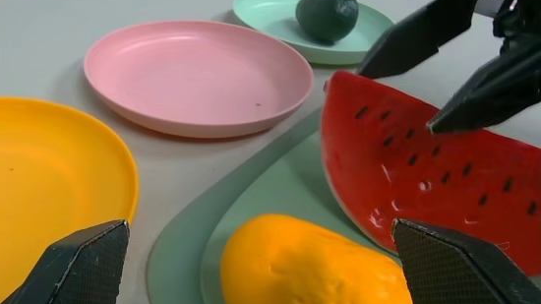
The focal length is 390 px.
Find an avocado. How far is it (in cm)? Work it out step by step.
Position in the image: (328, 13)
Edges: (296, 15), (357, 15)
Apparent span = 357 - 296 = 61 px
Actual span: about 6.6 cm
Depth = focal length * actual span / apparent span = 390 * 6.6 / 61 = 42.2 cm
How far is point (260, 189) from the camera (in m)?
0.24
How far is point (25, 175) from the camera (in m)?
0.24
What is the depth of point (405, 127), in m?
0.22
